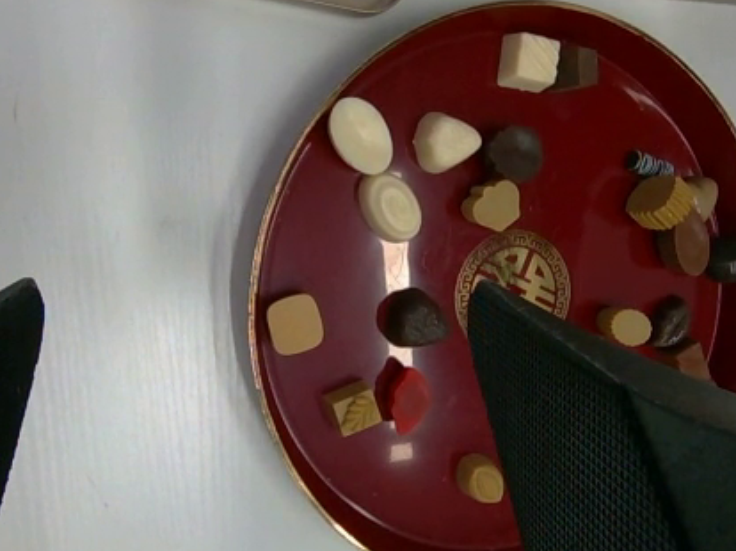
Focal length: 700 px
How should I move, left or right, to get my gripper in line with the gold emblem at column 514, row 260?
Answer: right
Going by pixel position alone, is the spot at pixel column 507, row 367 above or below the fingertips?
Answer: below
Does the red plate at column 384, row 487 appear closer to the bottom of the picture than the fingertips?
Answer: yes
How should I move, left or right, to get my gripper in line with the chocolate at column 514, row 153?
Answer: right
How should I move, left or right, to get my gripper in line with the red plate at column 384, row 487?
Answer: right
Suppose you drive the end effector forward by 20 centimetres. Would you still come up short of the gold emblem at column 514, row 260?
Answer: no
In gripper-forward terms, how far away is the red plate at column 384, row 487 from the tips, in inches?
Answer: ~1.5 inches
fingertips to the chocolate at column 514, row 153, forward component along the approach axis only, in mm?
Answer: ~163 millimetres
